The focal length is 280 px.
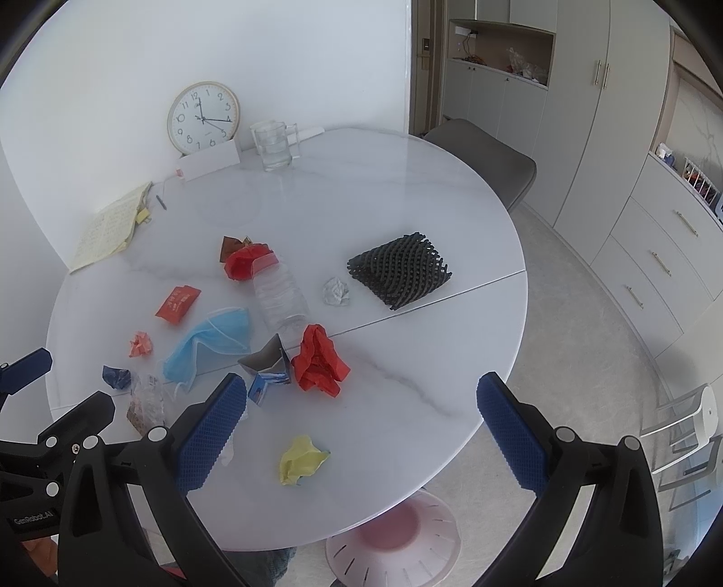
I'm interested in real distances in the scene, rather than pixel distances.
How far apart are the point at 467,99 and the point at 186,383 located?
271.8 cm

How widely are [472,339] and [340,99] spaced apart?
0.899 m

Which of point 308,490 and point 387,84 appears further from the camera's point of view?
point 387,84

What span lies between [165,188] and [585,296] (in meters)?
2.119

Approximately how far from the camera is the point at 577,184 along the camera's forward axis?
4.145ft

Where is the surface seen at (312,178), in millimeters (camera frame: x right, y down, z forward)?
(-118, -292, 634)

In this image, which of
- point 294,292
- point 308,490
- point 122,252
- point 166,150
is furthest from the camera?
point 166,150

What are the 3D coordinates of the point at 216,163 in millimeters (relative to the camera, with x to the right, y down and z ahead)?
(-449, -418, 710)

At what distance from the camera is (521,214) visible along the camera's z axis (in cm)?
175.9

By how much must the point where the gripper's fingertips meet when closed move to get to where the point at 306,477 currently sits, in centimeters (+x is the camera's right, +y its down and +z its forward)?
(-6.1, 16.2, 12.9)

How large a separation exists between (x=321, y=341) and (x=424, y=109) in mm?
3048

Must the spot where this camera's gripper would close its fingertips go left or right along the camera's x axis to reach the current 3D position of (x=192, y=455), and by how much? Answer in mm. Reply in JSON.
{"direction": "left", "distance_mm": 52}

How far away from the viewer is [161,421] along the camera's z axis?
282mm

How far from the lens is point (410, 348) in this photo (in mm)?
354

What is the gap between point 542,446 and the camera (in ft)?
0.196

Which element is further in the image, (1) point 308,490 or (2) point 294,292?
(2) point 294,292

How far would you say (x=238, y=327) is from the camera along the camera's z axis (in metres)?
0.358

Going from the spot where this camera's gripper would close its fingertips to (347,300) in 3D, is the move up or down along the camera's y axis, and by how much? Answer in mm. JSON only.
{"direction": "up", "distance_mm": 32}

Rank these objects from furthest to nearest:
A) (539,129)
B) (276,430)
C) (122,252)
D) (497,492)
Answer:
(539,129)
(497,492)
(122,252)
(276,430)

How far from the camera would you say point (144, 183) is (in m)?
0.723

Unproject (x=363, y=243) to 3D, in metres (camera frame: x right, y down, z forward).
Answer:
(0.006, -0.095, 0.478)

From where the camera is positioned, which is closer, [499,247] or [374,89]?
[499,247]

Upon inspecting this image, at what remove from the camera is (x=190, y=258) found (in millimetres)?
482

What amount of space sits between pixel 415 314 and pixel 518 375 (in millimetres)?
969

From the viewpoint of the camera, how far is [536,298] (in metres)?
1.302

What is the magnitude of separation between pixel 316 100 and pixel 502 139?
1.717 m

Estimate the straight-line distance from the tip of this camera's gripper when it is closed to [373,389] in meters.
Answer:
0.207
